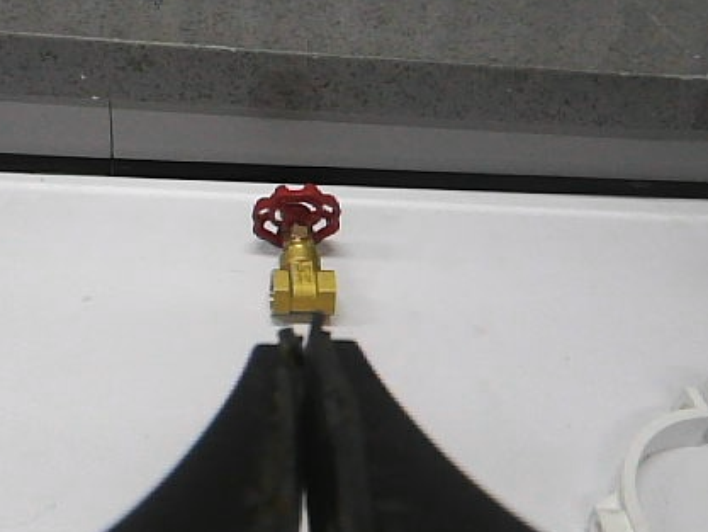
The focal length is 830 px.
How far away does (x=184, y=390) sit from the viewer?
40.7cm

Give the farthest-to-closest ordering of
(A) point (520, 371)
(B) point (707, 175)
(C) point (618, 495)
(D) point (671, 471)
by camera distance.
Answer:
1. (B) point (707, 175)
2. (A) point (520, 371)
3. (D) point (671, 471)
4. (C) point (618, 495)

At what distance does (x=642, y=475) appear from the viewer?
16.07 inches

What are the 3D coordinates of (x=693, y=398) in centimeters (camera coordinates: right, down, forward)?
(16.5, 6.4, 42.7)

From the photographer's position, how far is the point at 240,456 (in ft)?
0.289

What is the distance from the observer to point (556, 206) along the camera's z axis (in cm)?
57.6

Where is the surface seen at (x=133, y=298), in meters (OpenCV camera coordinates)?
(-0.121, 0.018, 0.451)

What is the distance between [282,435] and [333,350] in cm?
2.5

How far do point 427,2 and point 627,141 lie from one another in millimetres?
165

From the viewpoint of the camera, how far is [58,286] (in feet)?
1.478

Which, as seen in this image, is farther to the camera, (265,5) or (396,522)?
(265,5)

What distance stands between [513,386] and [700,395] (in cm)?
9.9

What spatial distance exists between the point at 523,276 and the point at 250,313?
6.68 inches

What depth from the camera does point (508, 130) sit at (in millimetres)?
549

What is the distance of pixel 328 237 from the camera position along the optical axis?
51.6cm

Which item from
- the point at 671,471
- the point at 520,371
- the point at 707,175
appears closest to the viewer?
the point at 671,471

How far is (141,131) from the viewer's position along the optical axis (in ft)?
1.715

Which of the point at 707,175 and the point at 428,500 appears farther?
the point at 707,175

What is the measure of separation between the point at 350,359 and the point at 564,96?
0.446 m

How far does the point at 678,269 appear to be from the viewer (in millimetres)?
536

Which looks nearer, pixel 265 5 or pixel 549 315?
pixel 549 315

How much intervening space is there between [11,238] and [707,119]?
1.438ft

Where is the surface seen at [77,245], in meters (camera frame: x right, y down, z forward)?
(-0.162, -0.012, 0.479)
